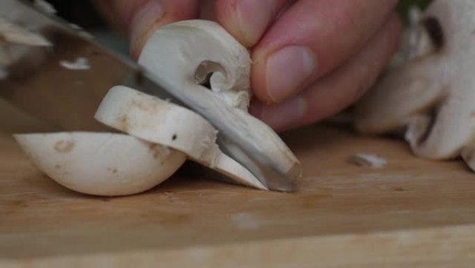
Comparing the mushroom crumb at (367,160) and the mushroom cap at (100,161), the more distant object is the mushroom crumb.
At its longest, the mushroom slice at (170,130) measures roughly 0.039m.
